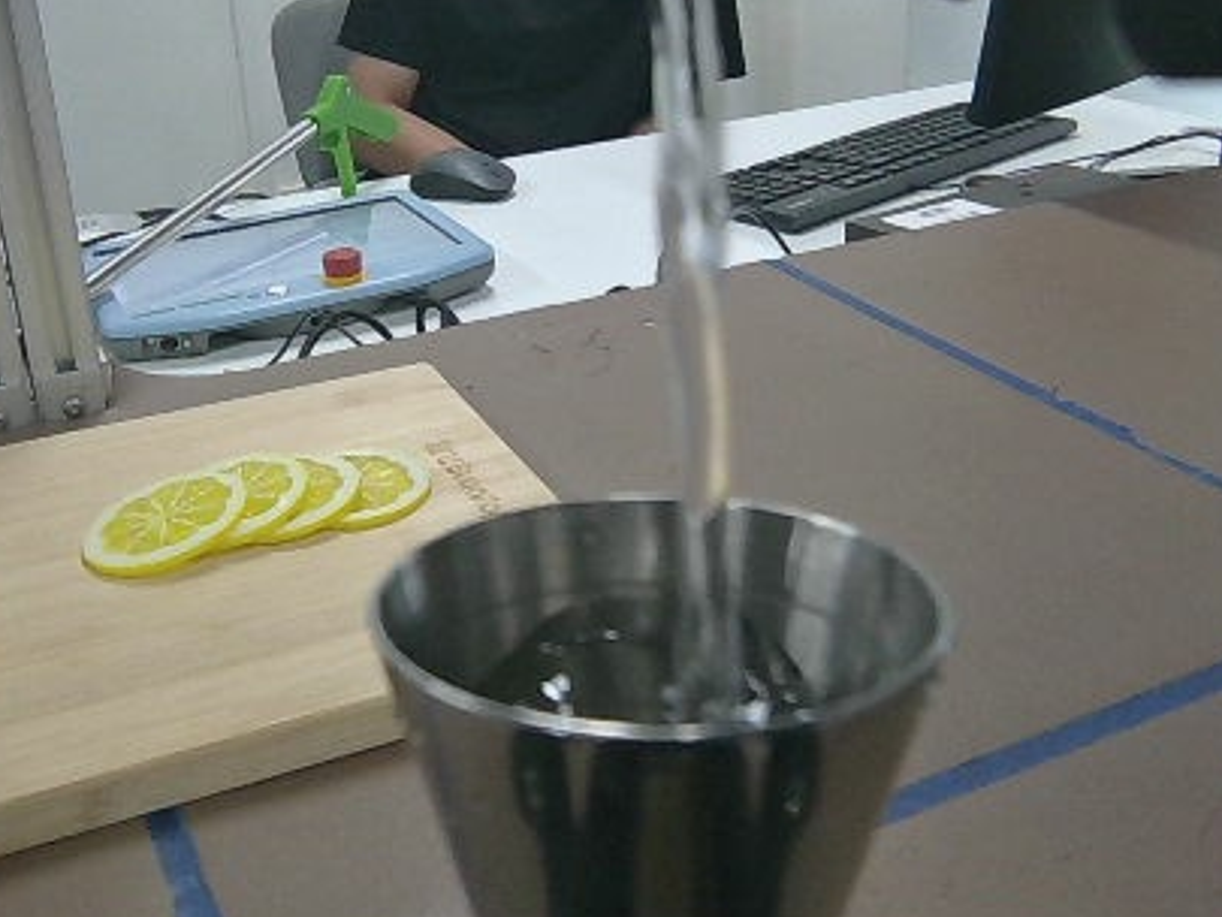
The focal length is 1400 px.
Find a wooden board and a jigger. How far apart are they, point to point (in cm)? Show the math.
Wooden board: at (25, 698), depth ~ 41.1 cm
Jigger: at (653, 864), depth ~ 10.2 cm
Gap in the image plane ~ 17.2 cm
Depth gap = 41.1 - 10.2 = 30.9 cm
Total distance = sqrt(gap in the image plane**2 + depth gap**2) = sqrt(17.2**2 + 30.9**2) = 35.4 cm
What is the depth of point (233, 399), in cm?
60.7
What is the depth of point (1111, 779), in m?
0.379
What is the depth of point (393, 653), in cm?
10.8
